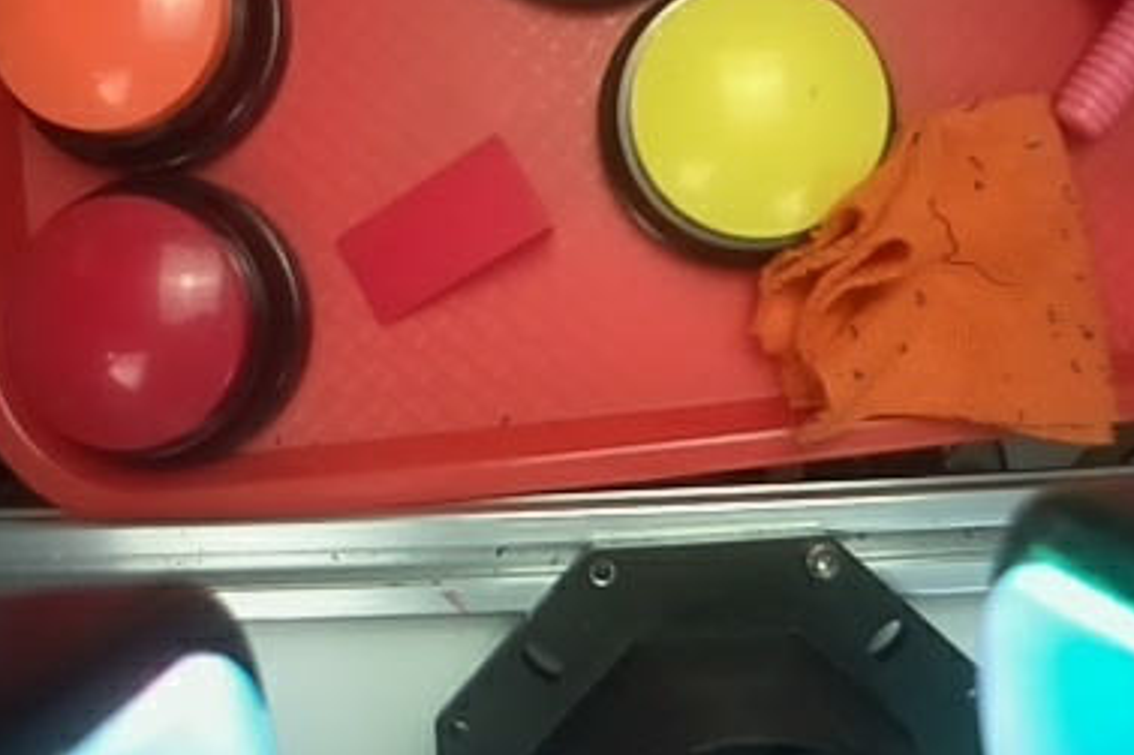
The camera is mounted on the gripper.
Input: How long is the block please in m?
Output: 0.06 m.
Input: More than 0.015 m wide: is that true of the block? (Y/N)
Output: Y.
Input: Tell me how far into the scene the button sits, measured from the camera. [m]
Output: 0.26 m.
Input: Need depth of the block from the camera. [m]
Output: 0.29 m.
